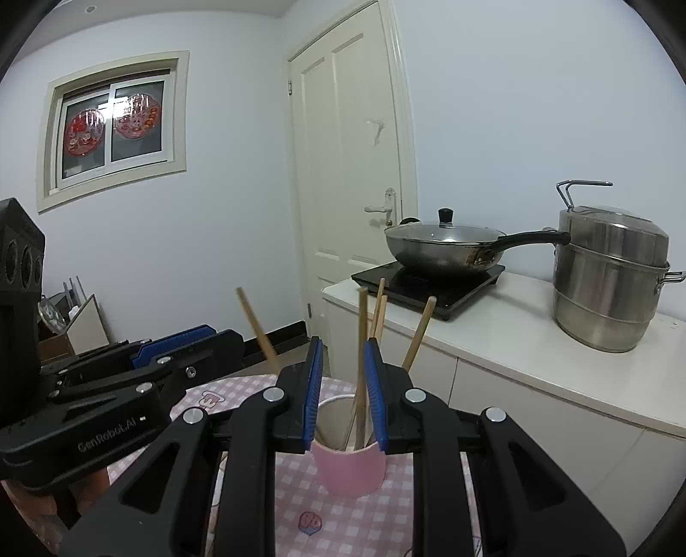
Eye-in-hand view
The camera is separated from pixel (435, 172) by 34 inches.
Measured in 3D, the distance from pixel (276, 346) to pixel (439, 159) is 62 inches.
In this image, the depth of pixel (466, 320) is roughly 19 inches.
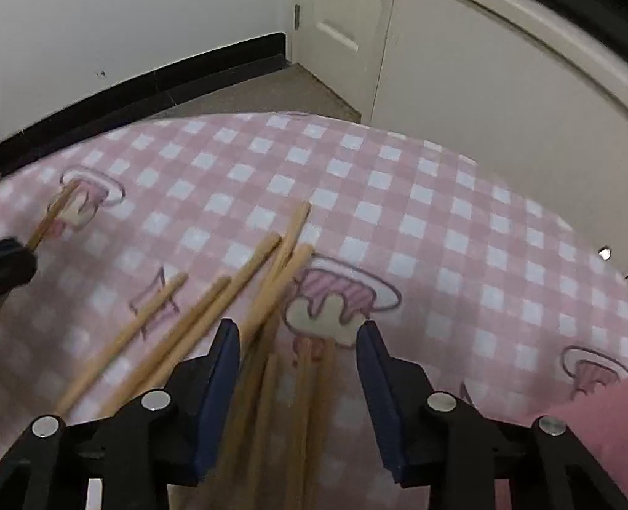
The camera is separated from pixel (279, 295) by 6 inches.
Measured in 3D, the distance from pixel (437, 442) to pixel (279, 295) is 4 inches.
In this image, the depth of pixel (82, 308) is roughly 6 inches.
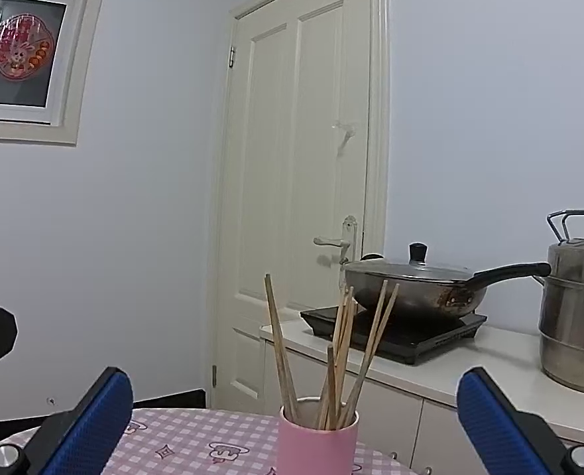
The camera is separated from pixel (46, 192) by 57 inches.
Measured in 3D, the distance from pixel (308, 213) to pixel (447, 122) is 23 inches.
In this image, the depth of pixel (252, 405) is roughly 67 inches.
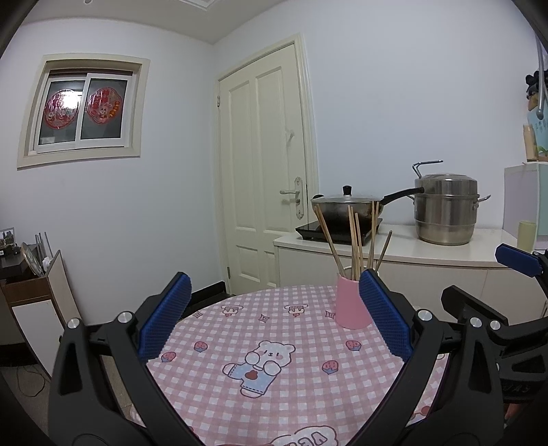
The camera is separated from pixel (323, 361) by 11 inches.
Measured in 3D, the distance from pixel (257, 269) to pixel (289, 354) is 53 inches.
In this image, the depth of pixel (395, 116) is roughly 35 inches.
